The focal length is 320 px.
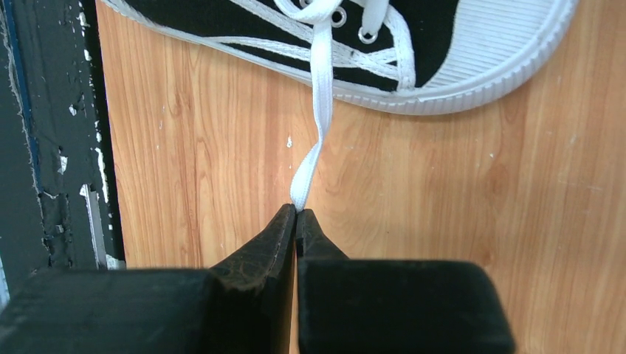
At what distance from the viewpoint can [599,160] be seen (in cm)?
16.9

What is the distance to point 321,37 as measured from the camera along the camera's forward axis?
0.13m

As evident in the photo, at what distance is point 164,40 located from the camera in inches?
8.25

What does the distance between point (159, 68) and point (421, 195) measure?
0.629 ft

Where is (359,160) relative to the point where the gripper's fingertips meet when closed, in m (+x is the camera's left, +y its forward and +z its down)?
(-0.037, 0.048, -0.027)

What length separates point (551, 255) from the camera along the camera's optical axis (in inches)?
7.20

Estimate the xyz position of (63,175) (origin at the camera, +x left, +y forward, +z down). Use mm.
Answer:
(195, 248, 0)

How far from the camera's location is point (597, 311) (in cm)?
18.3

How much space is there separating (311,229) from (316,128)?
0.10 m

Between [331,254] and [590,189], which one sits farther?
[590,189]

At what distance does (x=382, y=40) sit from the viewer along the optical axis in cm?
14.1

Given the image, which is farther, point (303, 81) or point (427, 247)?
point (427, 247)

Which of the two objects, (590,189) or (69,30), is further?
(69,30)

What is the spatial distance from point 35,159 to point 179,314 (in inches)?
11.79

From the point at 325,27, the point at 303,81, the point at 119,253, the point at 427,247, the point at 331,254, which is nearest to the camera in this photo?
the point at 331,254

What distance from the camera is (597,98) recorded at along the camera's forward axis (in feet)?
0.54

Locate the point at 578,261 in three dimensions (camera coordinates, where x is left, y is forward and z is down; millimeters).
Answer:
(-154, 180, 50)

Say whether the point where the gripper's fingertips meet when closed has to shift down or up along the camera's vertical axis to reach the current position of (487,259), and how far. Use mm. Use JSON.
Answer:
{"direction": "down", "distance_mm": 34}

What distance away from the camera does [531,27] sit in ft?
0.43

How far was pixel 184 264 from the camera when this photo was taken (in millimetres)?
240

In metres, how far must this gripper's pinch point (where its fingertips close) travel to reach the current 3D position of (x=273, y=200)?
0.07

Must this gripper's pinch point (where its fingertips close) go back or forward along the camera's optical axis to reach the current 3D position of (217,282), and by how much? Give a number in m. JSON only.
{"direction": "back", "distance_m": 0.109}

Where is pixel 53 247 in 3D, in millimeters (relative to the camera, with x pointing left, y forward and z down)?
(214, 262, 60)

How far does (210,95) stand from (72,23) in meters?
0.12

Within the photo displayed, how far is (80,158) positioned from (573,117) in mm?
328

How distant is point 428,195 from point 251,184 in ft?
0.38

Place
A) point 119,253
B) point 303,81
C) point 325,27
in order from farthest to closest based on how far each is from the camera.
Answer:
point 119,253 > point 303,81 > point 325,27
